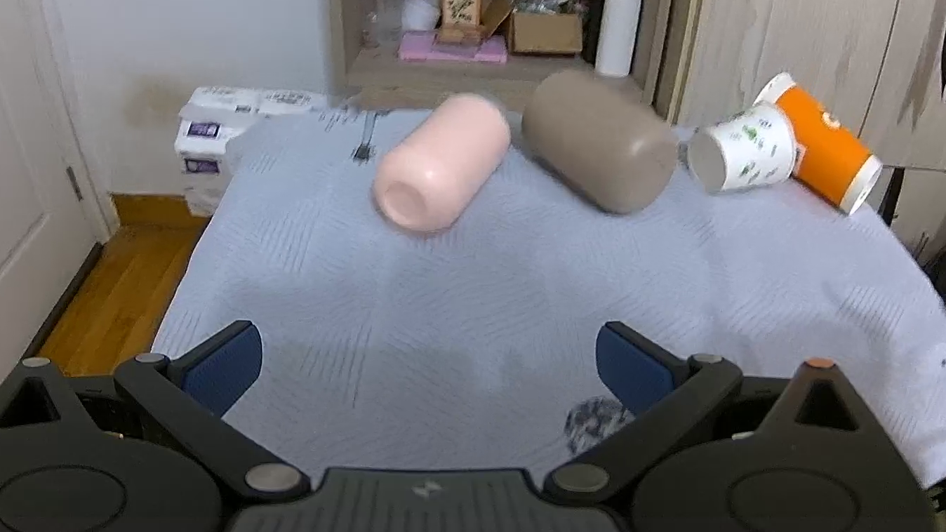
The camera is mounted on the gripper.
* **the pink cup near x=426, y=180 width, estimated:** 6 cm
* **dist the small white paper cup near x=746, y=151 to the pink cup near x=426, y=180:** 26 cm
